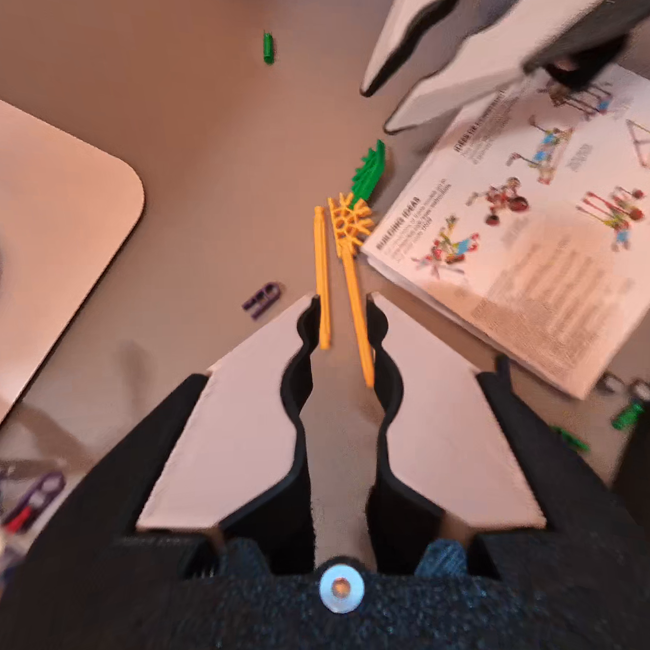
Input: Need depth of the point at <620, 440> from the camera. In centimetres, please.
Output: 20.4cm
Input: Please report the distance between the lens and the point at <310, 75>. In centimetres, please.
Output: 26.2cm
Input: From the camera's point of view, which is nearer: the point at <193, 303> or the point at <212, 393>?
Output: the point at <212, 393>
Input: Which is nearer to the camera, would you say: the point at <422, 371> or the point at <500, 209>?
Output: the point at <422, 371>
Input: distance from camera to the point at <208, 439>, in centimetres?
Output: 7.8cm
